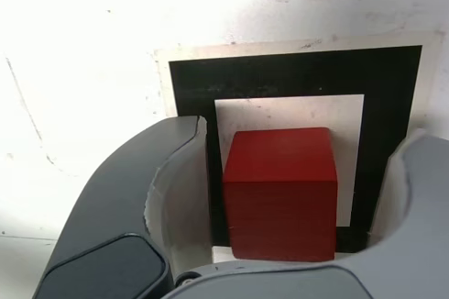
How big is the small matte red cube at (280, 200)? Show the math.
Actual span ~ 5.4 cm
Edges: (280, 129), (280, 260)
Span in pixels = 260 - 129 = 131 px
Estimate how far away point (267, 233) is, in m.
0.138
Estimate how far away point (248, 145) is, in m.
0.149
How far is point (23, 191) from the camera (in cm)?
21.2
